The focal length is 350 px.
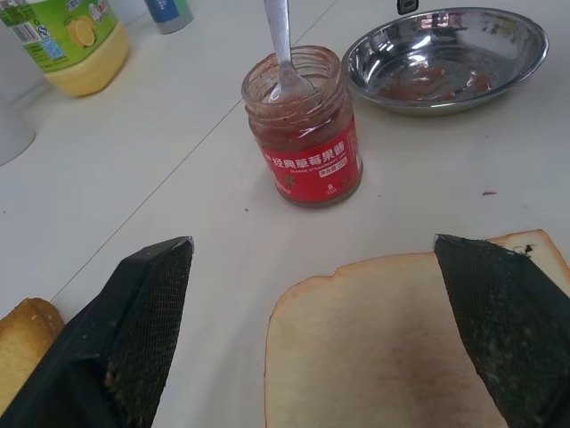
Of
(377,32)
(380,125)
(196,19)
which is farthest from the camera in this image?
(196,19)

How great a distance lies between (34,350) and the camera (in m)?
0.18

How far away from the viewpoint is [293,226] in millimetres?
218

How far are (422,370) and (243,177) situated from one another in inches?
6.82

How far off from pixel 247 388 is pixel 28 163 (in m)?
0.36

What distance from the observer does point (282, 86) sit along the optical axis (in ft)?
0.58

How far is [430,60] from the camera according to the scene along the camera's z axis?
28.7 centimetres

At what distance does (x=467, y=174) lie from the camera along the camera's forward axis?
207 mm

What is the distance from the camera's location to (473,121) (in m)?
0.23

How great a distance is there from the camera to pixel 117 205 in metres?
0.28

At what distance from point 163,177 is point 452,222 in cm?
21.6

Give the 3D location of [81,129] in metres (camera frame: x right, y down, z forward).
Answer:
(-0.223, -0.098, 0.387)

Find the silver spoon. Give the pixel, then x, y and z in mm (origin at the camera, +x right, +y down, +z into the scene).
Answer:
[280,49], at (-1, -83, 173)

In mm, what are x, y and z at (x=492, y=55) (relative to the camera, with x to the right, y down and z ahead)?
(158, -123, 264)

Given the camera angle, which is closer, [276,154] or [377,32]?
[276,154]

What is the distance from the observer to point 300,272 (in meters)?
0.19

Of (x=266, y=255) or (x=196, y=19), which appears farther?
(x=196, y=19)

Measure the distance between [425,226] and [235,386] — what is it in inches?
4.99
